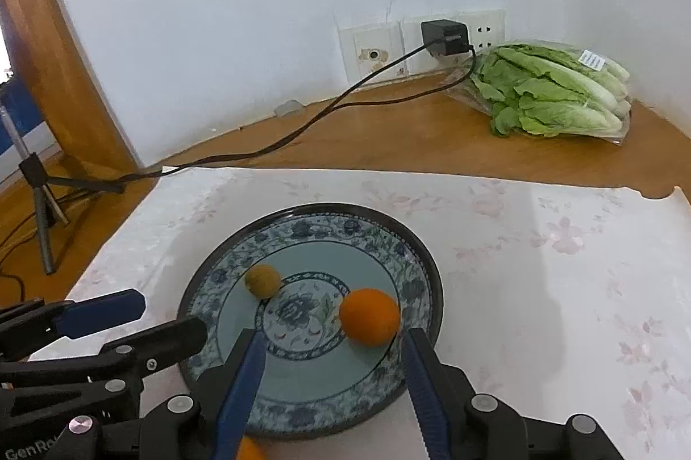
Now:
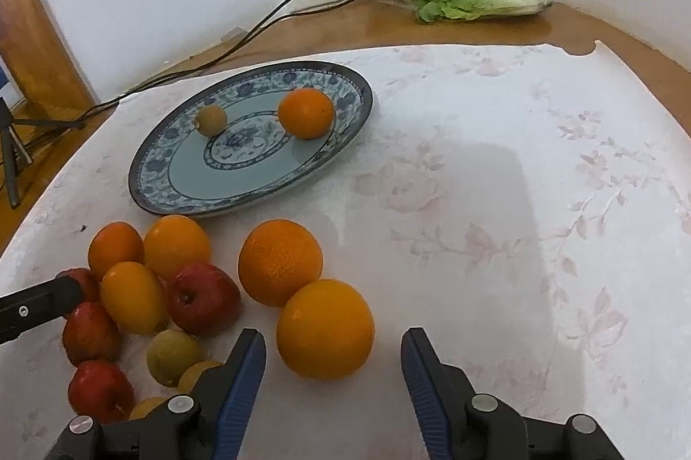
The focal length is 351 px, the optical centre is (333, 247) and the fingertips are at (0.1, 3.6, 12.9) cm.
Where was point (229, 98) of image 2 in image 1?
[283, 237]
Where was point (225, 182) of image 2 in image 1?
[278, 378]
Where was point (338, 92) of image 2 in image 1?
[405, 272]
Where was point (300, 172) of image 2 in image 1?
[360, 404]
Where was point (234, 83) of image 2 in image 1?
[289, 218]
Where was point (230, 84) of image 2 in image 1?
[284, 218]
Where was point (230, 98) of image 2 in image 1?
[284, 238]
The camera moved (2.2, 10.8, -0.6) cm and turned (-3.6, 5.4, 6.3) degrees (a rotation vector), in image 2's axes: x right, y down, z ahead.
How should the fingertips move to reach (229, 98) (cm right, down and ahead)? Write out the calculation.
Match in image 1: (283, 237)
Lens distortion: too large to triangulate
Depth by eye ~ 27.0 cm
Right of the camera ~ -8.9 cm
Down from the camera ~ -12.7 cm
Offset = (right, down, depth) - fingertips = (-8.9, -12.7, 27.0) - (0.1, 3.6, 12.9) = (-9.0, -16.3, 14.1) cm
Between the fingers? no
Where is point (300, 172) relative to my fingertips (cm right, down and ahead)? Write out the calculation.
Match in image 1: (360, 404)
Lens distortion: small
Without the rotation = (360, 404) rotated by (3.6, -5.4, -6.3) degrees = (342, 376)
Disparity in y = 376 - 172 = 204 px
Pixels from centre = 376 - 247 = 129 px
Depth = (focal length * move down - pixels from centre * move ahead) / disparity = (351 * 10.8 - 129 * (-0.6)) / 204 = (3790.8 - (-77.4)) / 204 = 3868.2 / 204 = 19.0 cm
Right of the camera = (x - centre x) * depth / focal length = (300 - 333) * 19.0 / 351 = -1.8 cm
Down from the camera = (y - centre y) * depth / focal length = (172 - 247) * 19.0 / 351 = -4.1 cm
Offset = (right, down, depth) - fingertips = (-1.8, -4.1, 19.0) - (0.1, 3.6, 12.9) = (-1.9, -7.7, 6.1) cm
Between the fingers? no
